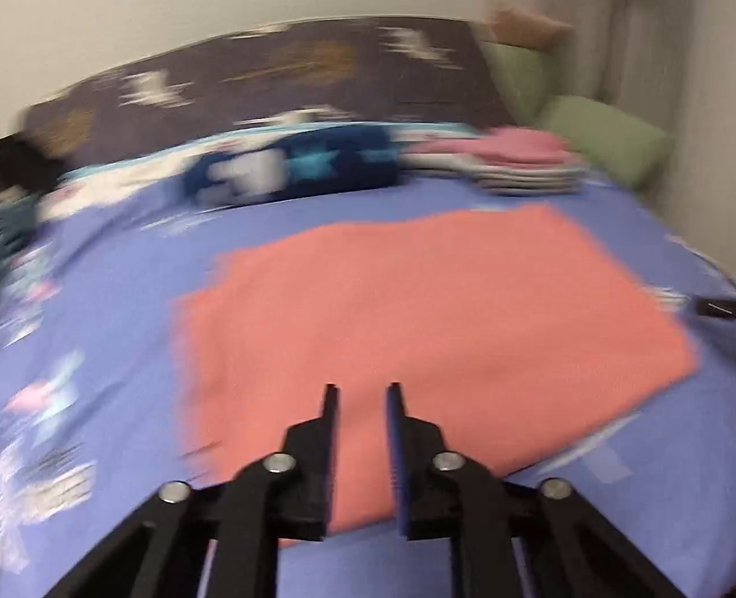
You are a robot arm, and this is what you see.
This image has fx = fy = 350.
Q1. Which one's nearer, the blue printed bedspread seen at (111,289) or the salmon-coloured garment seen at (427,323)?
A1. That would be the salmon-coloured garment.

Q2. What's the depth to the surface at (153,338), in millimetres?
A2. 263mm or so.

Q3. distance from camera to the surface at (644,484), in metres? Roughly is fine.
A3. About 0.15m.

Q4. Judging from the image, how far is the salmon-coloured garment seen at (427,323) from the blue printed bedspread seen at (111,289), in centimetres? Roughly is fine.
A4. The distance is about 41cm.

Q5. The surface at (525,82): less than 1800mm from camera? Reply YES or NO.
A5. YES.

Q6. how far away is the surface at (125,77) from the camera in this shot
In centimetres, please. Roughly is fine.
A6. Roughly 85cm.

